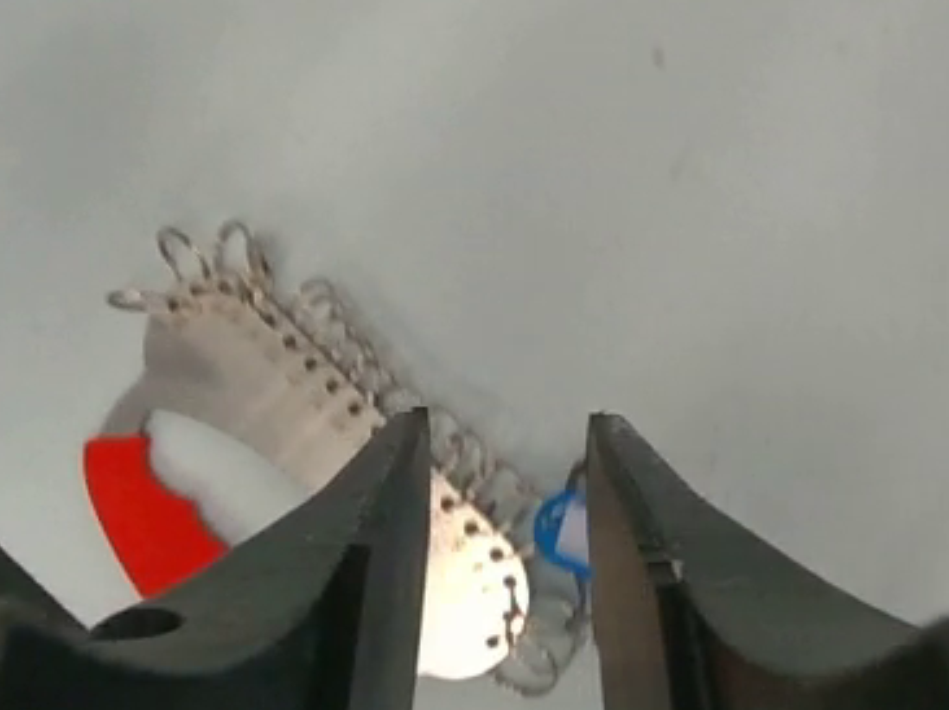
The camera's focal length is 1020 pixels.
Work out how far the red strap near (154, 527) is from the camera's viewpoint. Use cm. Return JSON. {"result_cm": 30.2}
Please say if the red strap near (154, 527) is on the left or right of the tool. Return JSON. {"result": "left"}
